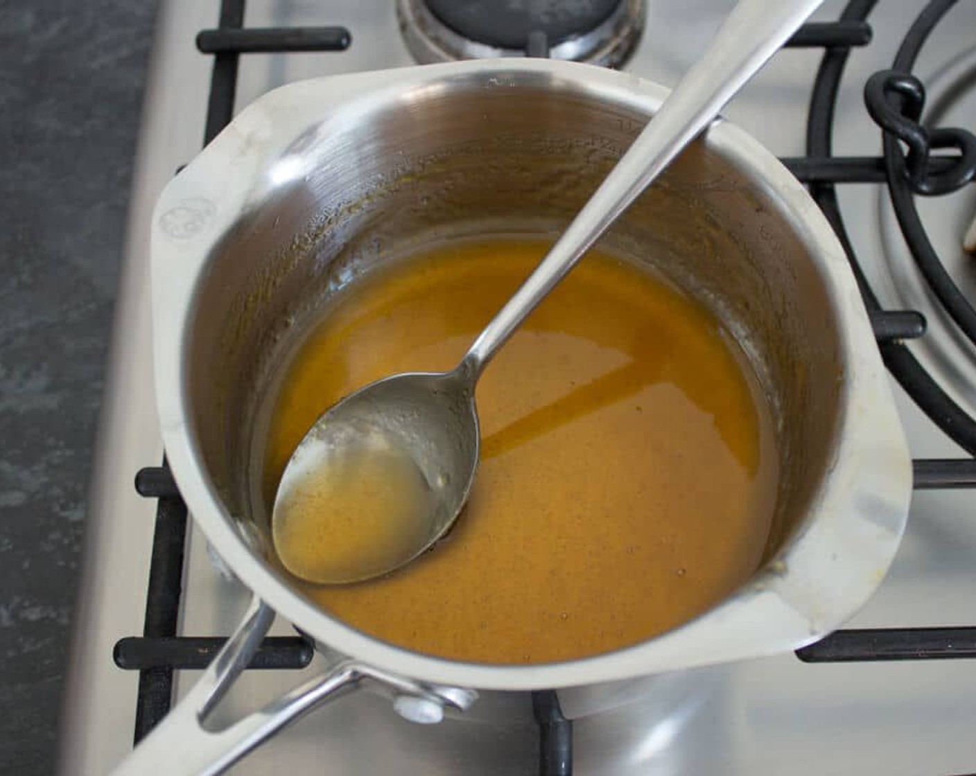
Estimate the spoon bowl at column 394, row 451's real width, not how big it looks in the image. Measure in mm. 39
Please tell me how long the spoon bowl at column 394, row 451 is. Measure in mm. 62
